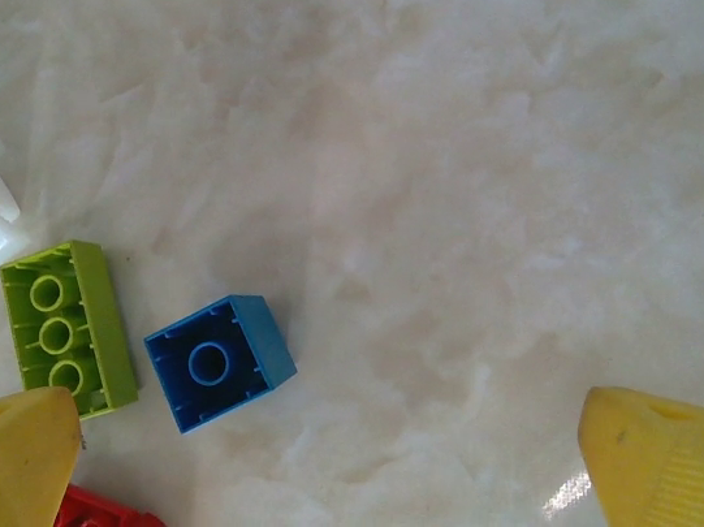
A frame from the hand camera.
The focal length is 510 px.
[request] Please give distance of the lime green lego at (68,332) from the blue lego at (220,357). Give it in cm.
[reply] 7.0 centimetres
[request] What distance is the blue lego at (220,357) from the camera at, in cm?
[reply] 16.5 centimetres
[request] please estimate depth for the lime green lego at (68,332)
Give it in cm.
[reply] 19.4 centimetres
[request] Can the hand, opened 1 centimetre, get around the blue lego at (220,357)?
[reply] nope
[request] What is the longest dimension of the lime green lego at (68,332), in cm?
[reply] 6.3 centimetres
